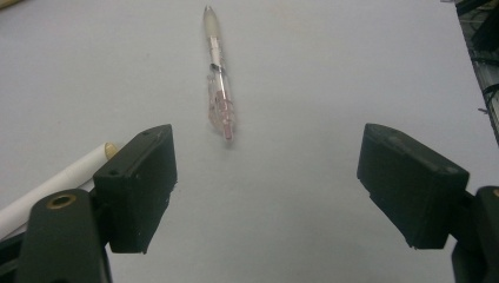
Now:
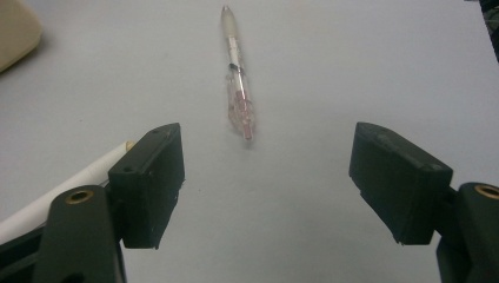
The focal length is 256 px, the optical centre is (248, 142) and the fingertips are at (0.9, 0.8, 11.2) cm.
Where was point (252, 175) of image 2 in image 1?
[232, 174]
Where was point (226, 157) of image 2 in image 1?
[206, 157]
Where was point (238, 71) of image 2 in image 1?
[219, 71]
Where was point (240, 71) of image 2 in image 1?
[221, 71]
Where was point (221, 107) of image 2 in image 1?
[202, 107]
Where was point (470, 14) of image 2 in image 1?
[446, 15]
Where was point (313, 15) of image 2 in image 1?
[296, 16]
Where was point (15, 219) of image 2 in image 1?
out of view
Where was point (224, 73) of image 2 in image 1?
[205, 73]
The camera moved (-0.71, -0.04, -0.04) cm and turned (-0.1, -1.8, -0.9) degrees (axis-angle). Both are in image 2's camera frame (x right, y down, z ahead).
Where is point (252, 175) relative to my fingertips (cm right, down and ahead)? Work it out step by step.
Same point in image 1: (232, 174)
Lens distortion: small
Corrected for the turn = (232, 174) rotated by (0.1, 1.8, 0.9) degrees = (240, 173)
Shift in x = 240 - 252 = -12 px
Pixels from centre = 240 - 248 = -8 px
Depth = (focal length * move right - pixels from centre * move ahead) / shift = (256 * (-0.71) - (-8) * (-0.04)) / (-12) = (-181.76 - 0.32) / (-12) = -182.08 / (-12) = 15.2 cm
Right of the camera = (x - centre x) * depth / focal length = (252 - 248) * 15.2 / 256 = 0.2 cm
Down from the camera = (y - centre y) * depth / focal length = (175 - 142) * 15.2 / 256 = 2.0 cm
From the fingertips = (right, down, depth) - fingertips = (0.2, 2.0, 15.2) - (0.9, 0.8, 11.2) = (-0.7, 1.2, 4.0) cm
Between the fingers? no
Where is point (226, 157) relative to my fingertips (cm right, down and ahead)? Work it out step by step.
Same point in image 1: (206, 157)
Lens distortion: small
Corrected for the turn = (206, 157) rotated by (0.1, 1.8, 0.9) degrees = (214, 156)
Shift in x = 214 - 226 = -12 px
Pixels from centre = 214 - 248 = -34 px
Depth = (focal length * move right - pixels from centre * move ahead) / shift = (256 * (-0.71) - (-34) * (-0.04)) / (-12) = (-181.76 - 1.36) / (-12) = -183.12 / (-12) = 15.3 cm
Right of the camera = (x - centre x) * depth / focal length = (226 - 248) * 15.3 / 256 = -1.3 cm
Down from the camera = (y - centre y) * depth / focal length = (157 - 142) * 15.3 / 256 = 0.9 cm
From the fingertips = (right, down, depth) - fingertips = (-1.3, 0.9, 15.3) - (0.9, 0.8, 11.2) = (-2.2, 0.1, 4.1) cm
Between the fingers? no
